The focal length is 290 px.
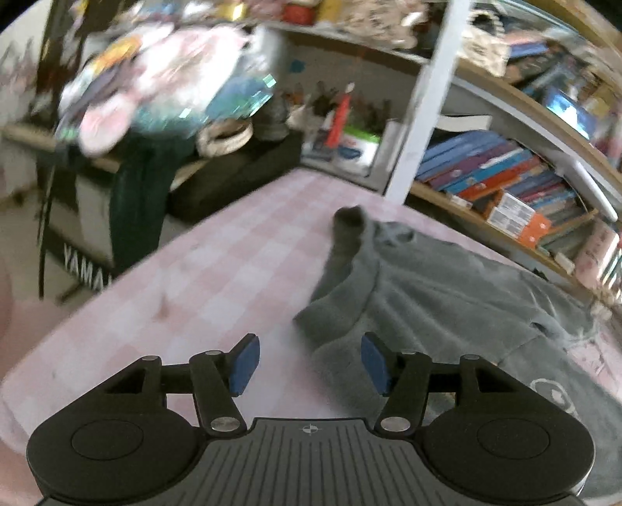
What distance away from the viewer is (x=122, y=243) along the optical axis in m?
0.323

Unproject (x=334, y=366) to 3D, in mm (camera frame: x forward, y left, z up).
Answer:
(185, -15, -64)

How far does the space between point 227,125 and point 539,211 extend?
26.65 inches

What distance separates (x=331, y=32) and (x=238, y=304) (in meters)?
0.574

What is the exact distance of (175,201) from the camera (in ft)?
1.047

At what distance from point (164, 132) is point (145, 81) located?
0.316 feet

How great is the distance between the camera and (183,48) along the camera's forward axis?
0.967 ft

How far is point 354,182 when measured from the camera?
616 mm

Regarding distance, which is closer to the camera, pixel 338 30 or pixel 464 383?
pixel 464 383

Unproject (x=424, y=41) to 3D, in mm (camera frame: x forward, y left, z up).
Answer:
(423, -230, 464)

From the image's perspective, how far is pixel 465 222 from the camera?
1.833 feet

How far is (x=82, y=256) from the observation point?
64.3cm

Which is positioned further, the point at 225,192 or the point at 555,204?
the point at 555,204

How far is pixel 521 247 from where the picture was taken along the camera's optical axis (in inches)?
20.34

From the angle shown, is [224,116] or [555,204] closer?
[224,116]

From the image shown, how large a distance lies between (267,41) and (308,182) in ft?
1.371

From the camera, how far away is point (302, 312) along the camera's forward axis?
220 millimetres

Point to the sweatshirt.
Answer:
[428, 296]
